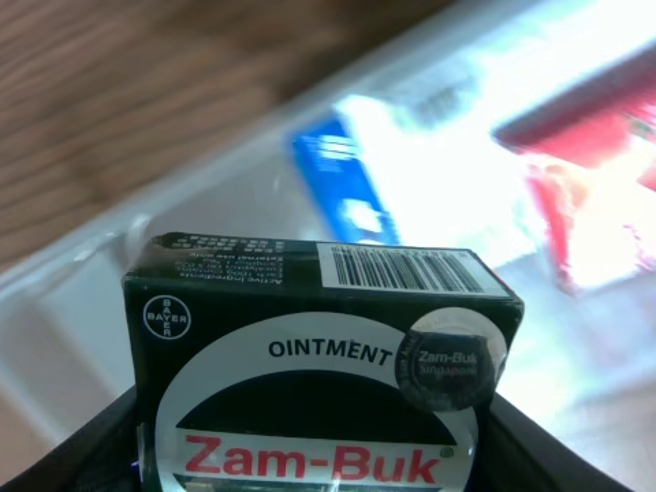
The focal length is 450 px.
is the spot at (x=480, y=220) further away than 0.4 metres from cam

No

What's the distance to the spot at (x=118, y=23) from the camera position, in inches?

7.9 inches

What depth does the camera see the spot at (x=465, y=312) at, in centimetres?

6.7 centimetres

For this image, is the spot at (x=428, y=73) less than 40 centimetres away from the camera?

Yes

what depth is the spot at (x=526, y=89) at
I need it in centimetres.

19.3 centimetres

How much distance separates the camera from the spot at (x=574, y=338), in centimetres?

26.9 centimetres

